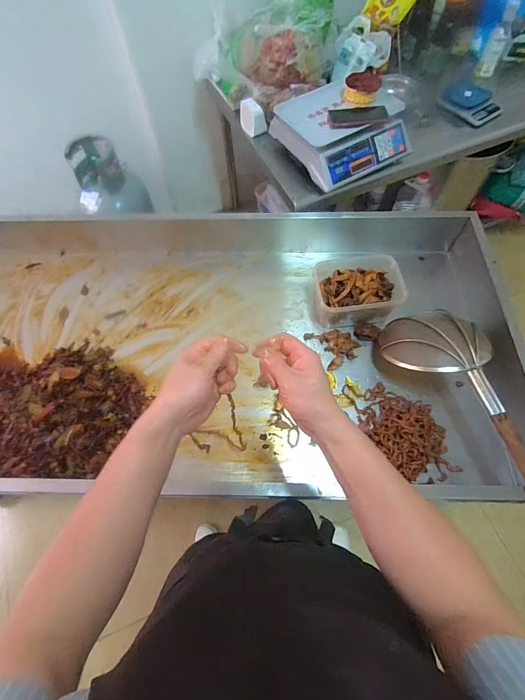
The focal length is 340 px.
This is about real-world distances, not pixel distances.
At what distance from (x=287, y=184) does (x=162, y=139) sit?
0.67m

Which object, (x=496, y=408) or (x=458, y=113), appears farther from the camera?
(x=458, y=113)

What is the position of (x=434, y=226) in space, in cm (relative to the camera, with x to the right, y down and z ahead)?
(52.3, -37.4, 103.9)

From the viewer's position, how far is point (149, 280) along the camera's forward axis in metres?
1.05

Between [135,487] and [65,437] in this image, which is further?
[65,437]

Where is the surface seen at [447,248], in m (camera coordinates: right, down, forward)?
(0.562, -0.307, 1.041)

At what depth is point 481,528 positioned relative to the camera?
118.6cm

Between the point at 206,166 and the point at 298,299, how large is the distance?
83.2cm

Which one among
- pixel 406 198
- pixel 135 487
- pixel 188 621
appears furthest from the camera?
pixel 406 198

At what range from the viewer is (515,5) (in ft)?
3.12

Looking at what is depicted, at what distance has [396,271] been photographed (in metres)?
0.92

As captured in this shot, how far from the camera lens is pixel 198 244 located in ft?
3.86

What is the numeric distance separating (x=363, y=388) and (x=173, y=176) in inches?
47.87

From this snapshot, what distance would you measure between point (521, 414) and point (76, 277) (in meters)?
1.22

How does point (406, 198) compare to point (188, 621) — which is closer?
point (188, 621)

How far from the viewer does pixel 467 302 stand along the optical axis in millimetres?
942

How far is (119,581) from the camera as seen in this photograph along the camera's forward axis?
0.34 m

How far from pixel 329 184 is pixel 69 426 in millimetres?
874

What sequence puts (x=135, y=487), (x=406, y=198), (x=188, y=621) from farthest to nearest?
(x=406, y=198), (x=135, y=487), (x=188, y=621)

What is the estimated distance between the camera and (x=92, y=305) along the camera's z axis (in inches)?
39.94

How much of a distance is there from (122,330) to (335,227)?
0.73 meters

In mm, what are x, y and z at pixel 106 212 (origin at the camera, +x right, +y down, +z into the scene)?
(-574, -508, 1261)

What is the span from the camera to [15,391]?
82.9cm
